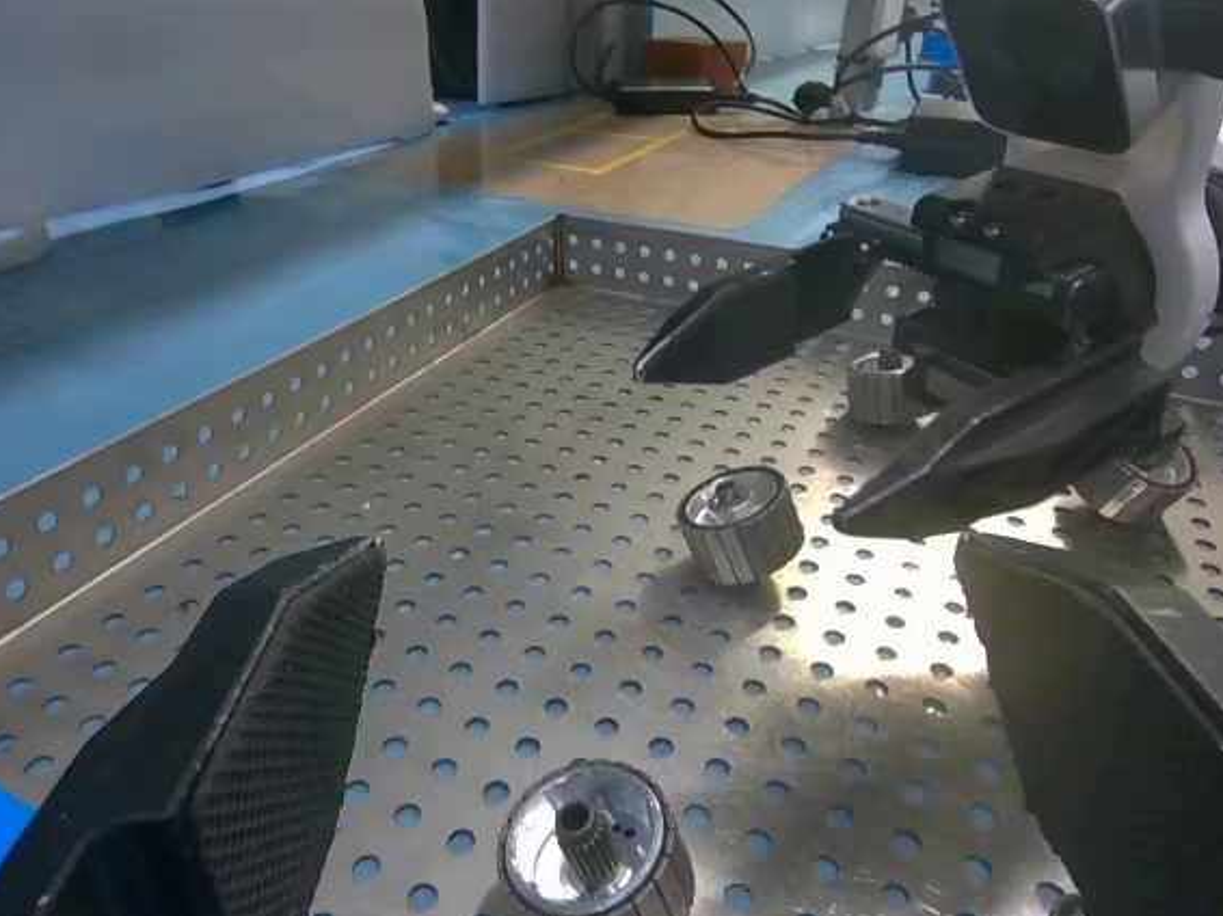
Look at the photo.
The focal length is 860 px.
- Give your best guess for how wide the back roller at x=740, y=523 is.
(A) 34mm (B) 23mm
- (A)
